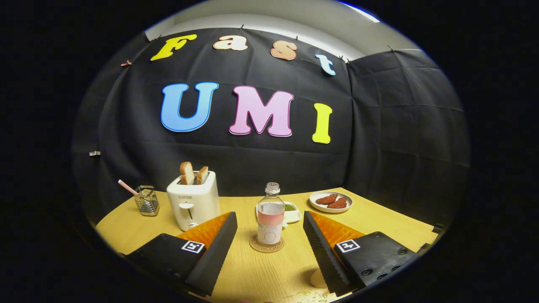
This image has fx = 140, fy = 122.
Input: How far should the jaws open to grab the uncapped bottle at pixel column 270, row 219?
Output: 5.2 centimetres
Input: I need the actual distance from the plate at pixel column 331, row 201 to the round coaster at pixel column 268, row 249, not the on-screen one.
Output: 37.1 centimetres
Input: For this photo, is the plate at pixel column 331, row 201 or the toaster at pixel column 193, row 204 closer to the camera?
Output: the toaster
